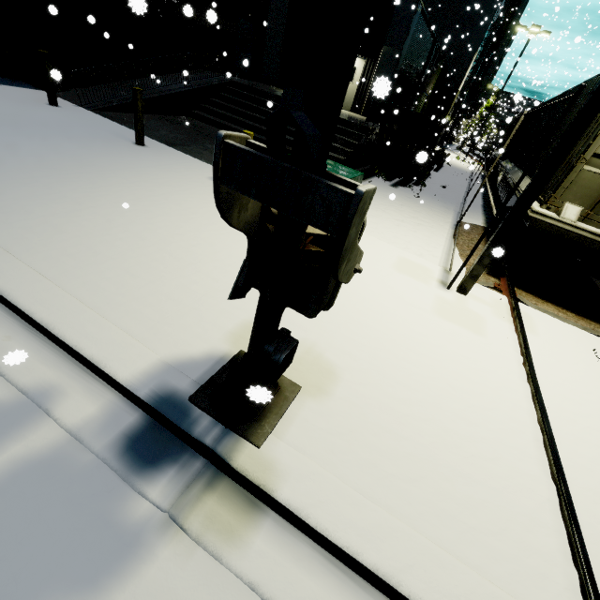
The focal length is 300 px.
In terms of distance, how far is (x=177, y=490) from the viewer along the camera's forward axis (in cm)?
208

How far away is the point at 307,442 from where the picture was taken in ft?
7.84

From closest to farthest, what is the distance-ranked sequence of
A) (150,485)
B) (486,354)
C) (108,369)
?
(150,485) → (108,369) → (486,354)

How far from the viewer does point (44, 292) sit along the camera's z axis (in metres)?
2.85

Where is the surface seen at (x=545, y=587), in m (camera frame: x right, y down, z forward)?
(1.65, 1.93, 2.02)

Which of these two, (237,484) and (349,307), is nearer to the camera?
(237,484)

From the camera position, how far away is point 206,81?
40.7ft

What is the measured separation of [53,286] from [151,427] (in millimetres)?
1800

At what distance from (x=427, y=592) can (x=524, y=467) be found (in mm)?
1582

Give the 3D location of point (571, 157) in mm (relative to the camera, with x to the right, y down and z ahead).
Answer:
(5290, -2768, 5848)

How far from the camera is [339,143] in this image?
36.8 ft

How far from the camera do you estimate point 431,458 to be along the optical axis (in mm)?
2557

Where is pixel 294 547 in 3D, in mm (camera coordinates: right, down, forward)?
(-34, 1645, 1990)

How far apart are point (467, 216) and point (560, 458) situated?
382 inches

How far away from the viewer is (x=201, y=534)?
1.92 m

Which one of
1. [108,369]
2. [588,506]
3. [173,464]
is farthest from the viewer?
[588,506]

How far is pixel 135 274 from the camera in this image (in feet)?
11.4

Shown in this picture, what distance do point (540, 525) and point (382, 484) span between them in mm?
1294

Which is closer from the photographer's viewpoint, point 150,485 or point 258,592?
point 258,592

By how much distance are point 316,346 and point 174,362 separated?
143 cm

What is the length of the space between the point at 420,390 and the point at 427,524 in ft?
4.15

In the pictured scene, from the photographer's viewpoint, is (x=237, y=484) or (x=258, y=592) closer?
(x=258, y=592)

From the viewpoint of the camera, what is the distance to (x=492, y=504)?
238 cm
